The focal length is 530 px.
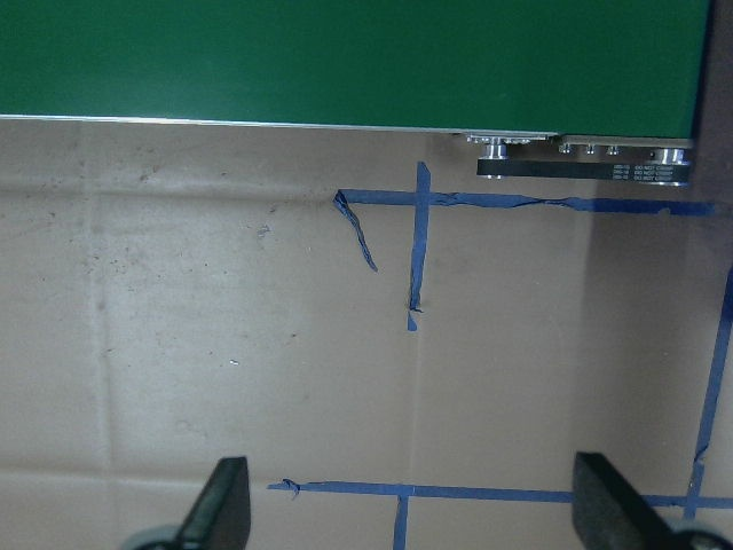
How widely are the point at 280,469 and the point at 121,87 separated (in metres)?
0.309

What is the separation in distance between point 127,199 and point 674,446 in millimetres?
471

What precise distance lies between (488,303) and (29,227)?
35.7 cm

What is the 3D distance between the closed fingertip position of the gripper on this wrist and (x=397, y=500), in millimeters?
315

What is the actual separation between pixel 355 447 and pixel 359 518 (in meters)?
0.066

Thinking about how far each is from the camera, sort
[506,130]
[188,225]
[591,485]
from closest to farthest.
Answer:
[591,485]
[506,130]
[188,225]

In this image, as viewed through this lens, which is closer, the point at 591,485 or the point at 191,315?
the point at 591,485

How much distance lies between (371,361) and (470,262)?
109mm

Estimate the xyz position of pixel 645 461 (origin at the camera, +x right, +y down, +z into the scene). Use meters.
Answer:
(0.225, 0.152, 0.433)

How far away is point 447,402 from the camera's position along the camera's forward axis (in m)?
0.427

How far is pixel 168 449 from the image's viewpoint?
1.450 ft

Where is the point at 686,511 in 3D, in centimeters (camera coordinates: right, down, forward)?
(26.5, 19.7, 44.1)

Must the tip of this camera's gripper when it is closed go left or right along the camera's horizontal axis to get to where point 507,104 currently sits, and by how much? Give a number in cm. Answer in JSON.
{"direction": "right", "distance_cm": 6.9}

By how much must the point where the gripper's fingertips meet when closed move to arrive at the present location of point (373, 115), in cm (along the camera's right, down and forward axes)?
(-0.9, -15.2, 15.3)

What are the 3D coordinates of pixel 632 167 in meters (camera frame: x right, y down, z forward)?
(0.160, -0.065, 0.322)

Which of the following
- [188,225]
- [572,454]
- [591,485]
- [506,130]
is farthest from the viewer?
[572,454]

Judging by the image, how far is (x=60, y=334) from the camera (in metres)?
0.423

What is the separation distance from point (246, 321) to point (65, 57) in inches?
8.35

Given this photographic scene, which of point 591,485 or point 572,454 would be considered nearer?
point 591,485

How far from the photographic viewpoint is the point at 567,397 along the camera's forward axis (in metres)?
0.423

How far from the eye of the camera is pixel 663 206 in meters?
0.391

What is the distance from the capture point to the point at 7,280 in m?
0.415

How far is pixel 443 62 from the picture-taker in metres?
0.308

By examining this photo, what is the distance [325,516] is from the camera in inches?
17.74

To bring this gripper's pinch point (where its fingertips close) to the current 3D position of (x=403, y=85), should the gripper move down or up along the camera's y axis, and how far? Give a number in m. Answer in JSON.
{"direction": "up", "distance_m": 0.168}

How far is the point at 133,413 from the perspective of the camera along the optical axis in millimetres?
436

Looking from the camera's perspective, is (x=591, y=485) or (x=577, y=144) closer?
(x=591, y=485)
